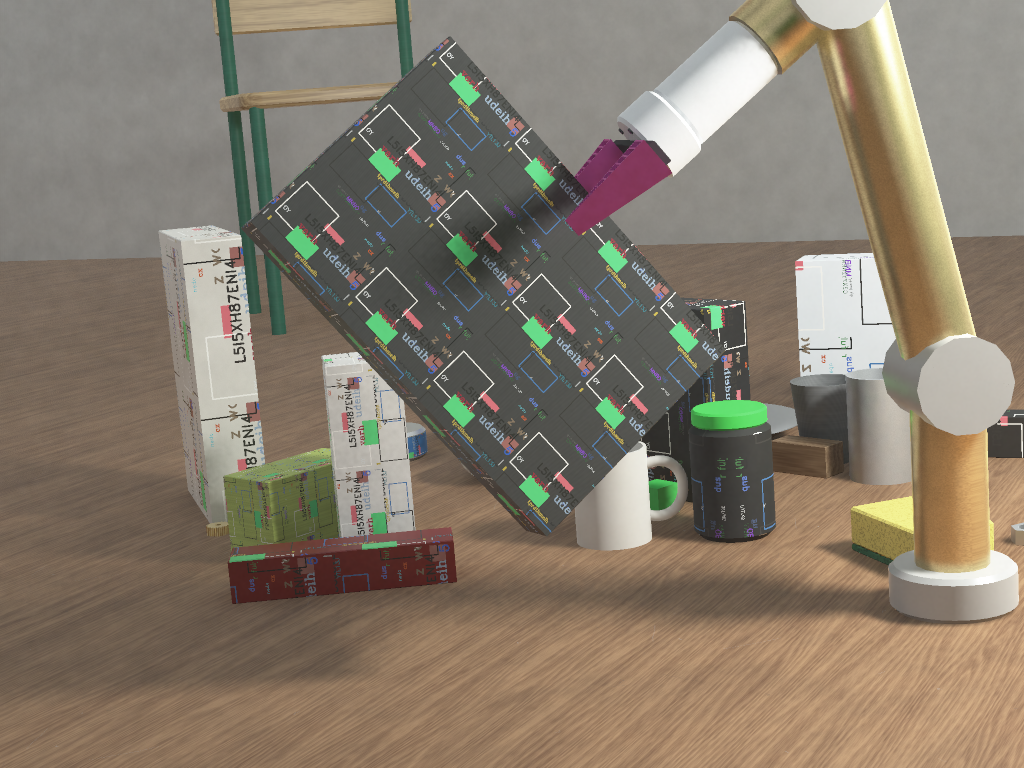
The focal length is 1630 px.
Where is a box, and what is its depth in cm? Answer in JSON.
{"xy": [342, 565], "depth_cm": 142.4}
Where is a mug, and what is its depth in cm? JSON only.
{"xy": [626, 503], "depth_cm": 149.2}
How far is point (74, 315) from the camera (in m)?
3.734
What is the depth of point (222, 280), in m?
1.656
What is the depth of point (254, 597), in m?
1.423
